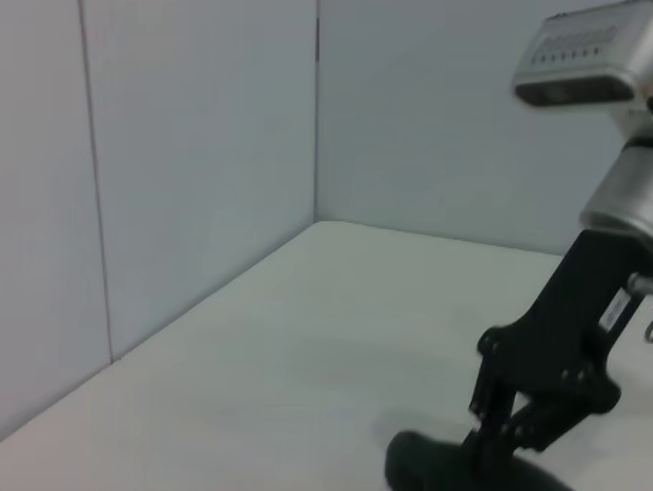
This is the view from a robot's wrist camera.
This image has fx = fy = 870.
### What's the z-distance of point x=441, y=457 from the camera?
46.8 cm

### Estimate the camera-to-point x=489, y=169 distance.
91.8 cm

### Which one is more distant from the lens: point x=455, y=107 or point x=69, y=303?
point x=455, y=107

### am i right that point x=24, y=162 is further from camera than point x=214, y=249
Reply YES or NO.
NO

